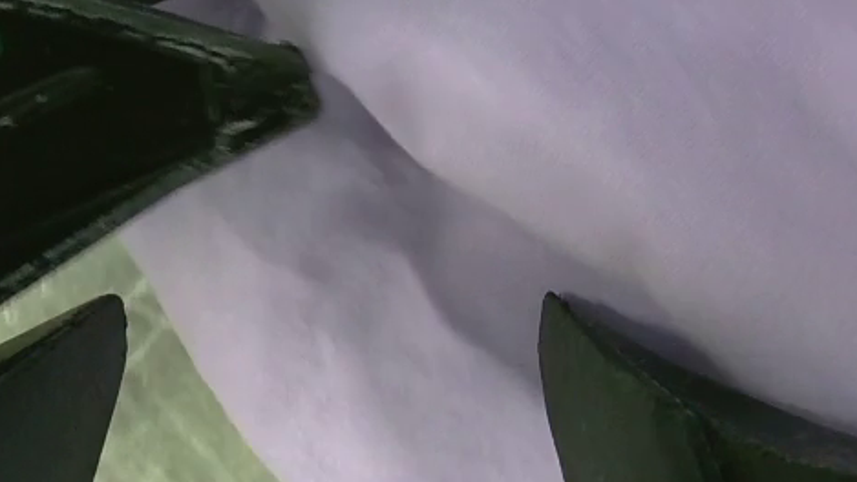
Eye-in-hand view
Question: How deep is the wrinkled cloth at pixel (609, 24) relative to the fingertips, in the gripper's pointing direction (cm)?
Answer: About 2.0 centimeters, forward only.

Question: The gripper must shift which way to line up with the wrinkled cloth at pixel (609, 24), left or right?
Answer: I'd say right.

